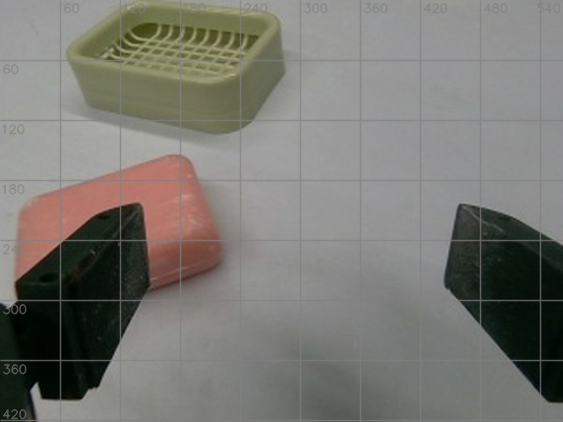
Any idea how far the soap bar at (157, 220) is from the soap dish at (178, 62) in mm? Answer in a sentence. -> My estimate is 143 millimeters.
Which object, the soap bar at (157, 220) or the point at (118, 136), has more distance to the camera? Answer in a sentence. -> The point at (118, 136) lies farther out.
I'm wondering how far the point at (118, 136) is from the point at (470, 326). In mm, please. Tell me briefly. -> Just about 205 millimeters.
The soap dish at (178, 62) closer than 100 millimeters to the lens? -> No
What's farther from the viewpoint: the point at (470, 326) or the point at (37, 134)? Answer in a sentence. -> The point at (37, 134) is further.
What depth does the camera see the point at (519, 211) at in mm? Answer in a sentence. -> The depth is 177 millimeters.
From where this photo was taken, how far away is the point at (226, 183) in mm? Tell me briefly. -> Depth: 196 millimeters.
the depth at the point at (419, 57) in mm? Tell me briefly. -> Approximately 258 millimeters.
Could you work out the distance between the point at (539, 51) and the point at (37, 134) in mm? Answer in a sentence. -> The distance is about 325 millimeters.
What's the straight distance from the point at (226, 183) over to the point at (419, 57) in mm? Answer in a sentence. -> I get 162 millimeters.
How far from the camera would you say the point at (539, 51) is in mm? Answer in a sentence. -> I'd say 254 millimeters.
